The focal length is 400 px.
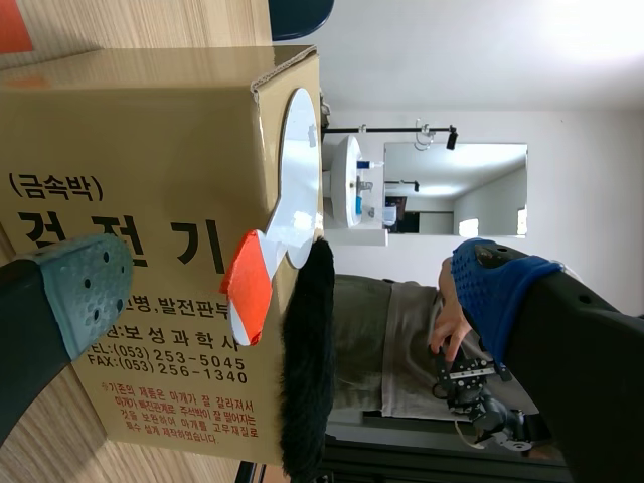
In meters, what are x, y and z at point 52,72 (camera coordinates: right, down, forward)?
(-0.093, -0.056, 0.132)

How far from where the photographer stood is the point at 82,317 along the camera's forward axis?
97 mm

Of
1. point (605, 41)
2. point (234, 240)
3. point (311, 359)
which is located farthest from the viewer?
point (605, 41)

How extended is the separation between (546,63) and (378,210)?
1181mm

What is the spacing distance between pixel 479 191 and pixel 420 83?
1046mm

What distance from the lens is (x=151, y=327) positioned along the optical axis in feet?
0.503

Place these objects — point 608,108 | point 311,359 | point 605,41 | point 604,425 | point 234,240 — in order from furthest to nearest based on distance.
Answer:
1. point 608,108
2. point 605,41
3. point 311,359
4. point 234,240
5. point 604,425

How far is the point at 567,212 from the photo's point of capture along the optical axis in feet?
7.547

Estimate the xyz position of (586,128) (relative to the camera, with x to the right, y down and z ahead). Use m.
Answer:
(1.512, -0.651, 2.281)

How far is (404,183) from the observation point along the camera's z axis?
9.234ft

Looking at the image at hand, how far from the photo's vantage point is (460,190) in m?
2.740

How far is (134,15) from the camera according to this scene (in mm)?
216

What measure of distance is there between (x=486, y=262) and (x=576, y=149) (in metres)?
2.668

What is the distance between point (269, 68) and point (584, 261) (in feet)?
8.668

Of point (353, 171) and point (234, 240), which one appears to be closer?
point (234, 240)

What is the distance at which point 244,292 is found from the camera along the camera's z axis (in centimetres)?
10.0

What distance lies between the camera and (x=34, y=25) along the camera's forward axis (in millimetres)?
155

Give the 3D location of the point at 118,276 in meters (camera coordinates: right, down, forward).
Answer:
(-0.059, 0.010, 0.109)

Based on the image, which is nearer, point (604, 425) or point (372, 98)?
point (604, 425)

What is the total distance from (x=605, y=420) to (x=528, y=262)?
33mm

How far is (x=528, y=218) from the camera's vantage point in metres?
2.342

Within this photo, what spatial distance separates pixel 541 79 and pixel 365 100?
0.932 meters
